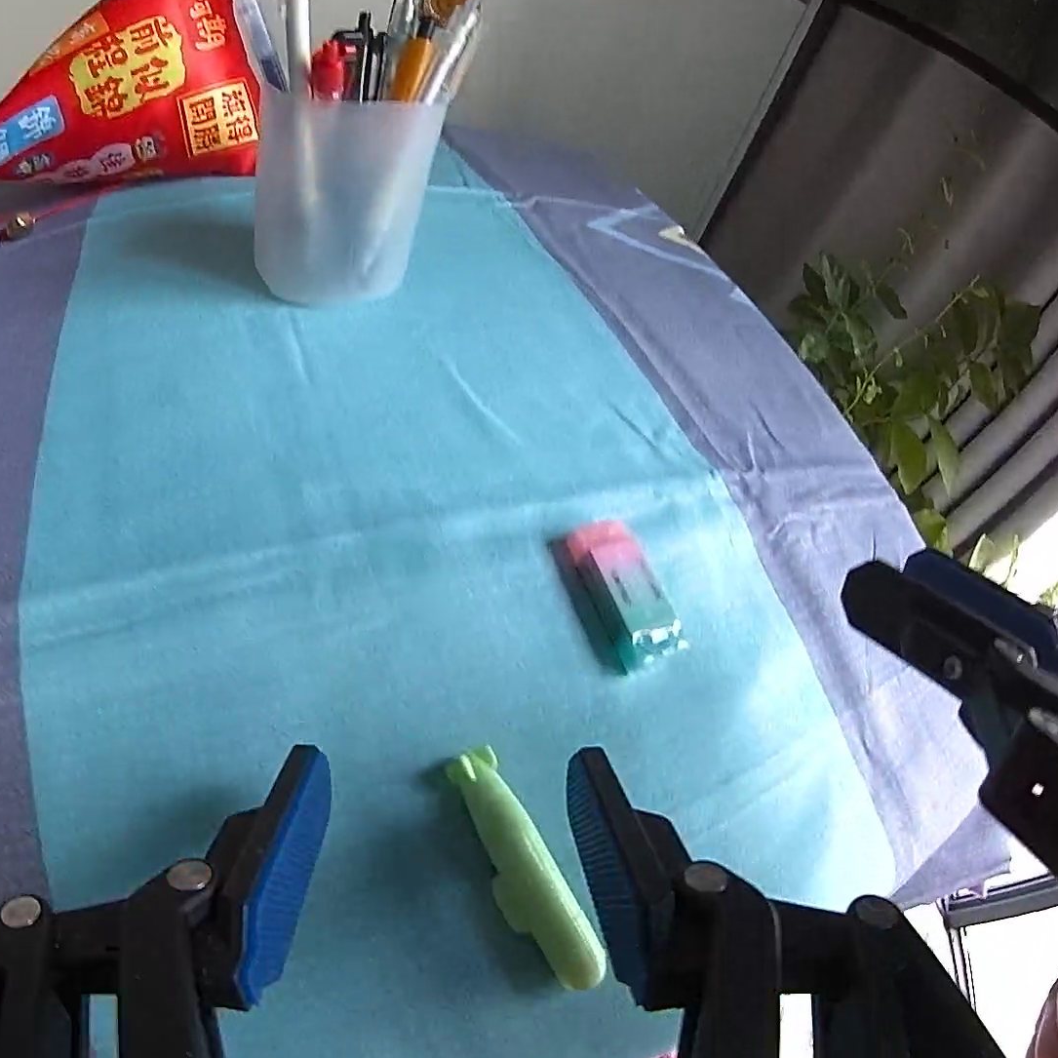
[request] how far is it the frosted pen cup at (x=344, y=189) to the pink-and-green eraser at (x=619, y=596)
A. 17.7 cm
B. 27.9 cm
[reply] A.
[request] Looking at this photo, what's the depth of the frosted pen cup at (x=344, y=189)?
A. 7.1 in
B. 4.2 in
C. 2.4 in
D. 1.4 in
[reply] A.
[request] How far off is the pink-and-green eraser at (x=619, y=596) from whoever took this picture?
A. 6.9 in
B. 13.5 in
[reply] A.
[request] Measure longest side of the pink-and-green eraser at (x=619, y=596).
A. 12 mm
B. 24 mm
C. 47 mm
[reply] C.
